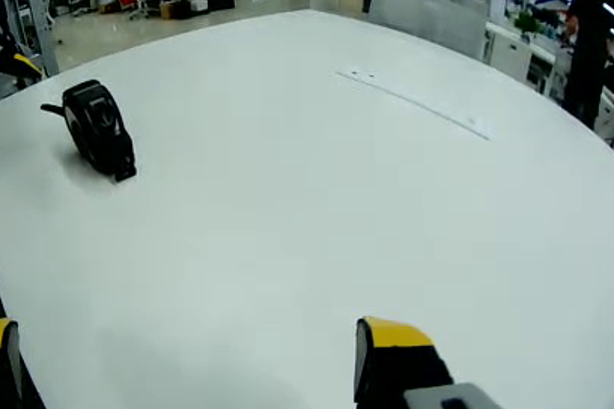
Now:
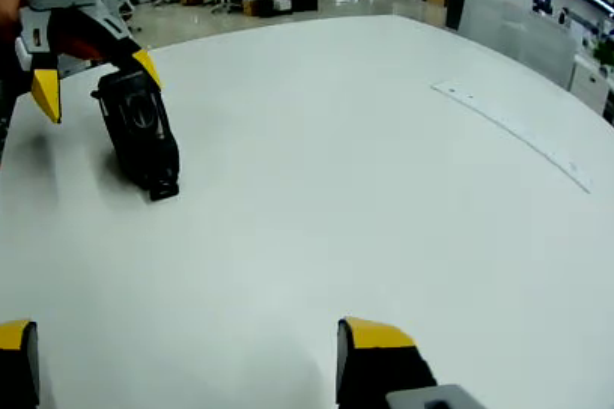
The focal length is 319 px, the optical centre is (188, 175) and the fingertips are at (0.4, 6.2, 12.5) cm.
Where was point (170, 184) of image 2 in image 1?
[129, 167]
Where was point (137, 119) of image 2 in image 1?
[101, 120]
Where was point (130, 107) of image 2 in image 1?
[95, 111]
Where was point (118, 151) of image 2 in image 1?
[81, 147]
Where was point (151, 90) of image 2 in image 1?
[107, 97]
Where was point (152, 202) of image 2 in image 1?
[117, 183]
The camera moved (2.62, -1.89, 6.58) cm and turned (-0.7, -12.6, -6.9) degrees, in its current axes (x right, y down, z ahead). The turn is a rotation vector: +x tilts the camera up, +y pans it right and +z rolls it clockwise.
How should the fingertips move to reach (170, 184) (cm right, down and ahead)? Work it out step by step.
Match in image 1: (129, 167)
Lens distortion: small
Corrected for the turn = (129, 167) rotated by (0.7, 12.6, 6.9) degrees = (201, 161)
Shift in x = 201 - 170 = 31 px
Pixels from centre = 201 - 188 = 13 px
Depth = (focal length * move right - pixels from centre * move ahead) / shift = (319 * 2.62 - 13 * 6.58) / 31 = (835.78 - 85.54) / 31 = 750.24 / 31 = 24.2 cm
Right of the camera = (x - centre x) * depth / focal length = (170 - 188) * 24.2 / 319 = -1.4 cm
Down from the camera = (y - centre y) * depth / focal length = (184 - 175) * 24.2 / 319 = 0.7 cm
From the fingertips = (right, down, depth) - fingertips = (-1.4, 0.7, 24.2) - (0.4, 6.2, 12.5) = (-1.8, -5.5, 11.7) cm
Would the fingertips close on that exact spot? no
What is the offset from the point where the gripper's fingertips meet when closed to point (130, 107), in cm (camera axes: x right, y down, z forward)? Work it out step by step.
Match in image 1: (95, 111)
Lens distortion: too large to triangulate
Depth by eye ~ 23.1 cm
Right of the camera ~ -4.4 cm
Down from the camera ~ -5.1 cm
From the fingertips = (right, down, depth) - fingertips = (-4.4, -5.1, 23.1) - (0.4, 6.2, 12.5) = (-4.8, -11.3, 10.6) cm
Would the fingertips close on that exact spot? no
